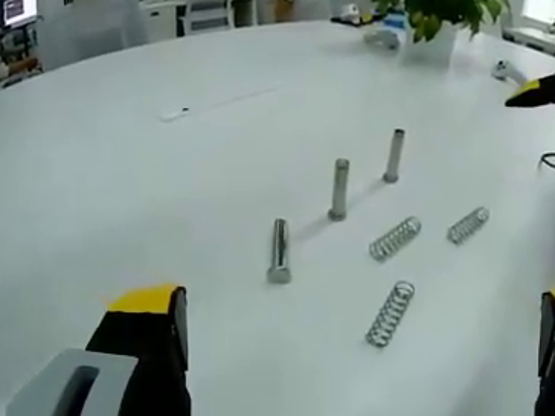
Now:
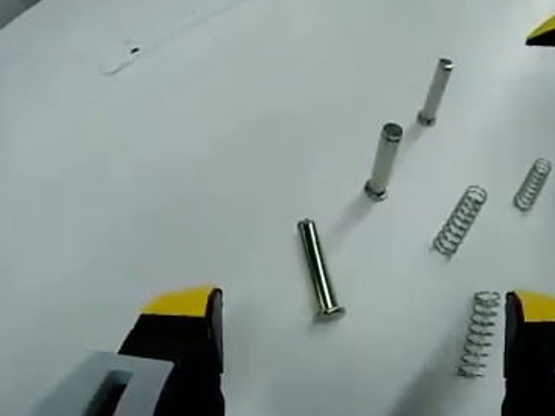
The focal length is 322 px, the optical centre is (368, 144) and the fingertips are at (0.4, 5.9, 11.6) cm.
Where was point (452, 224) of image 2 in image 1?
[387, 239]
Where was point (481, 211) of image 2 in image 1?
[414, 237]
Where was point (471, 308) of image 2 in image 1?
[390, 297]
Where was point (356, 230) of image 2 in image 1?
[314, 239]
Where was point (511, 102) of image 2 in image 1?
[470, 172]
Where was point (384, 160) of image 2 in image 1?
[339, 186]
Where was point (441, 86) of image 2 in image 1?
[398, 150]
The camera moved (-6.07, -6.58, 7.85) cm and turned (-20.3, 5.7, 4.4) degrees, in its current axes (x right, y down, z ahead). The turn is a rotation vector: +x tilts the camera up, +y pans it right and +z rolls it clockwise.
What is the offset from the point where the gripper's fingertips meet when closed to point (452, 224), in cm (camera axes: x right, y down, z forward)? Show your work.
In image 1: (387, 239)
Lens distortion: small
With the camera's turn undone = (387, 239) rotated by (20.3, -5.7, -4.4) degrees = (357, 122)
Parallax in y = 122 - 224 = -102 px
Pixels from centre = 122 - 144 = -22 px
Depth = (focal length * move down - pixels from centre * move ahead) / parallax = (322 * (-6.58) - (-22) * 7.85) / (-102) = (-2118.76 - (-172.7)) / (-102) = -1946.06 / (-102) = 19.1 cm
Right of the camera ~ 5.2 cm
Down from the camera ~ 5.0 cm
From the fingertips = (right, down, depth) - fingertips = (5.2, 5.0, 19.1) - (0.4, 5.9, 11.6) = (4.8, -0.9, 7.5) cm
Would closing now pinch that exact spot? no
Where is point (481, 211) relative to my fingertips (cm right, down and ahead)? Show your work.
In image 1: (414, 237)
Lens distortion: small
With the camera's turn undone = (414, 237) rotated by (20.3, -5.7, -4.4) degrees = (383, 118)
Parallax in x = 383 - 481 = -98 px
Pixels from centre = 383 - 368 = 15 px
Depth = (focal length * move right - pixels from centre * move ahead) / parallax = (322 * (-6.07) - 15 * 7.85) / (-98) = (-1954.54 - 117.75) / (-98) = -2072.29 / (-98) = 21.1 cm
Right of the camera ~ 7.8 cm
Down from the camera ~ 4.7 cm
From the fingertips = (right, down, depth) - fingertips = (7.8, 4.7, 21.1) - (0.4, 5.9, 11.6) = (7.4, -1.2, 9.5) cm
Would closing now pinch that exact spot? no
